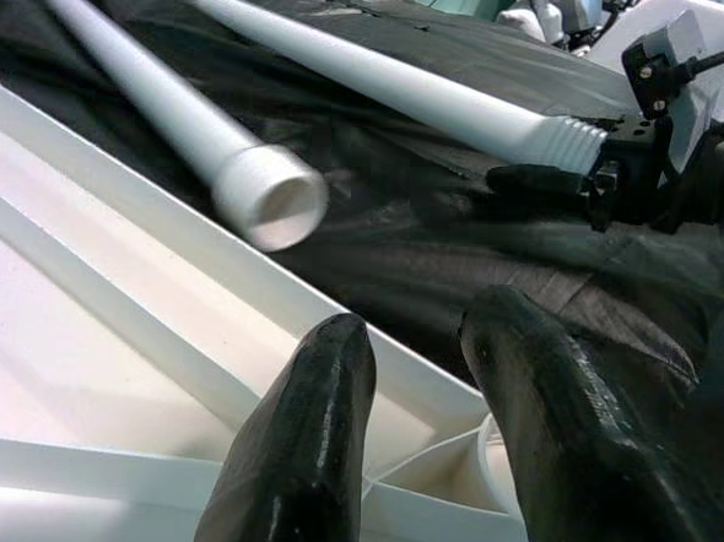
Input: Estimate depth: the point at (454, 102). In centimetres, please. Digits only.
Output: 35.3
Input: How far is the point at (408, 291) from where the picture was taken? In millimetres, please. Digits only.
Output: 253
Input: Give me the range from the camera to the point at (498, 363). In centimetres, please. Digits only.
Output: 8.5
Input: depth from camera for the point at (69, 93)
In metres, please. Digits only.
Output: 0.343
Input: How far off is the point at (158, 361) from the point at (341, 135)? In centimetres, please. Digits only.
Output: 23.7
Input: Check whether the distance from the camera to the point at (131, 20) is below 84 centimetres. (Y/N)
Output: Y
